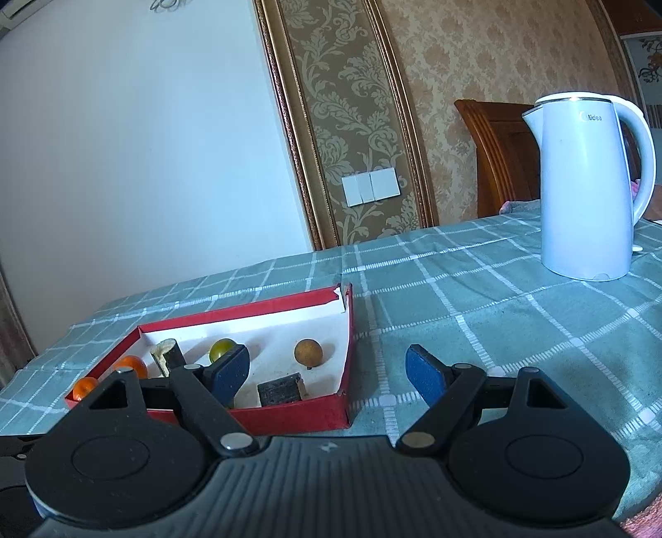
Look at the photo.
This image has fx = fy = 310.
1. Estimate, in the real 3D scene, the distance from the checked green tablecloth seen at (476, 315) to the white kettle seen at (587, 186).
20.9 centimeters.
2. Which has the lower depth value, the checked green tablecloth seen at (476, 315) or the box seen at (289, 414)?
The box.
3. What is the depth value of the spot at pixel (425, 273)?
42.4 centimeters.
4. From this vantage point, how far off is the white kettle seen at (587, 186)?
25.2 centimeters.
5. Please tell me the depth of the spot at pixel (331, 32) as seen from the camera.
73.7 centimeters.
6. Let me know the depth of the spot at pixel (252, 213).
91.5 centimeters.
